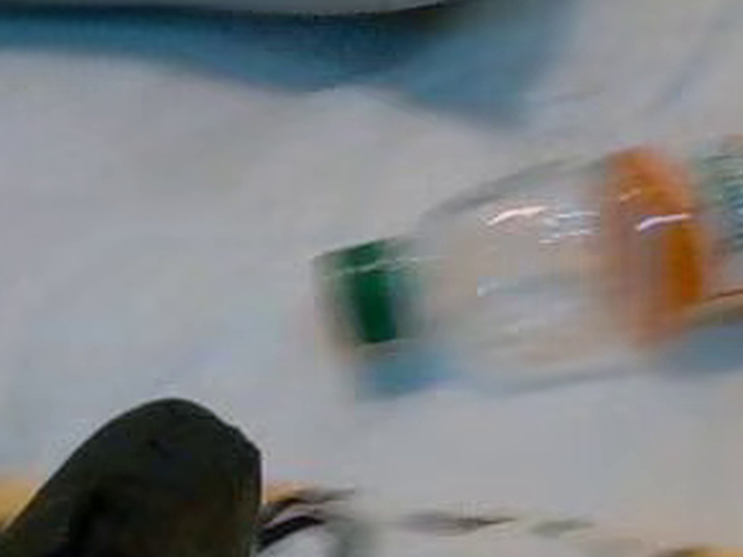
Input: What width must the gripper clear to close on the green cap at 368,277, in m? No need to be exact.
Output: I'd put it at 0.02m.
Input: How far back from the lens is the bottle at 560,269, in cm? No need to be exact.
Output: Estimated at 31cm.
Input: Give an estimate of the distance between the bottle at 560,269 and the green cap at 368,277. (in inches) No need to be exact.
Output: Roughly 2in in a straight line.
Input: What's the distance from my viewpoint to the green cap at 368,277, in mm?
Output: Somewhere near 280mm.
